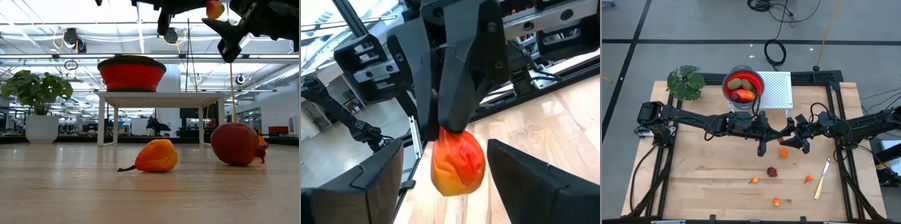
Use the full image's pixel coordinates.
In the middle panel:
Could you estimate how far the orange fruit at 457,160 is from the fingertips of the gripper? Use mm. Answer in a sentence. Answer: Measured from the fingertips, the orange fruit at 457,160 is 25 millimetres away.
